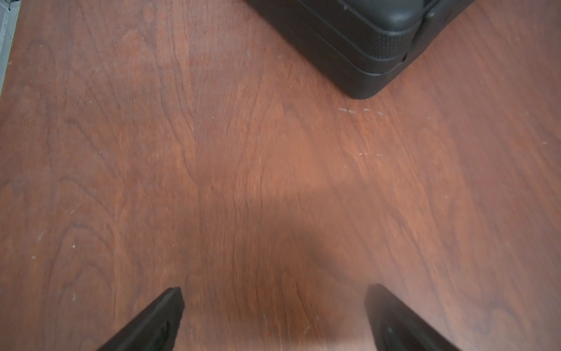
To bring the tool in line with the black plastic case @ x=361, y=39, nudge it right.
Counting only the direction the gripper points, the black plastic case is ahead of the jaw tips by 6.9 cm.
